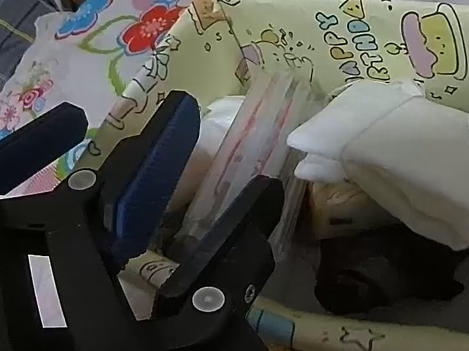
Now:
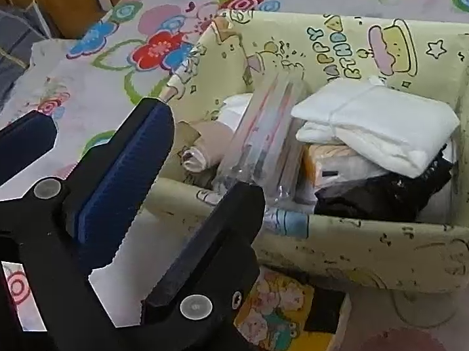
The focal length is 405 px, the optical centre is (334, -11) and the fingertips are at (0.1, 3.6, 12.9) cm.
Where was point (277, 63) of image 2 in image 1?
[278, 56]
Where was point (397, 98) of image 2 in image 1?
[436, 121]
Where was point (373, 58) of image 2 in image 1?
[407, 55]
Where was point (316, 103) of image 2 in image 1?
[323, 128]
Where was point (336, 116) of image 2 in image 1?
[350, 148]
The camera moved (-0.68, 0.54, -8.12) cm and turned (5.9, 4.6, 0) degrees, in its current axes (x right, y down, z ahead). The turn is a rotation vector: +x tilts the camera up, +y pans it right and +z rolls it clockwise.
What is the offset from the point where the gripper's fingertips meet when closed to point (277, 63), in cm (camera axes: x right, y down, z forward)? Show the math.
Match in image 1: (278, 56)
Lens distortion: small
Corrected for the turn = (278, 56) rotated by (-5.9, -4.6, 0) degrees = (243, 101)
Disparity in y = 101 − 63 = 38 px
Pixels from centre = 101 − (-11) = 112 px
Depth = (focal length × move down − pixels from centre × move ahead) ÷ disparity = (405 × 0.54 − 112 × (-8.12)) ÷ 38 = (218.7 − (-909.44)) ÷ 38 = 1128.14 ÷ 38 = 29.7 cm
Right of the camera = (x − centre x) × depth ÷ focal length = (277 − 334) × 29.7 ÷ 405 = -4.2 cm
Down from the camera = (y − centre y) × depth ÷ focal length = (63 − (-11)) × 29.7 ÷ 405 = 5.4 cm
Offset = (right, down, depth) − fingertips = (-4.2, 5.4, 29.7) − (0.1, 3.6, 12.9) = (-4.3, 1.8, 16.8) cm
If I closed now, would that point be between the fingertips? no
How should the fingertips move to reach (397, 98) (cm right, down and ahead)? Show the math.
Match in image 1: (436, 121)
Lens distortion: large, but it has little effect on this depth
Corrected for the turn = (436, 121) rotated by (-5.9, -4.6, 0) degrees = (405, 166)
Disparity in y = 166 − 98 = 68 px
Pixels from centre = 166 − (-11) = 177 px
Depth = (focal length × move down − pixels from centre × move ahead) ÷ disparity = (405 × 0.54 − 177 × (-8.12)) ÷ 68 = (218.7 − (-1437.24)) ÷ 68 = 1655.94 ÷ 68 = 24.4 cm
Right of the camera ≈ 4.0 cm
Down from the camera ≈ 6.8 cm
Offset = (right, down, depth) − fingertips = (4.0, 6.8, 24.4) − (0.1, 3.6, 12.9) = (3.9, 3.2, 11.5) cm
If I closed now, would that point be between the fingertips? no
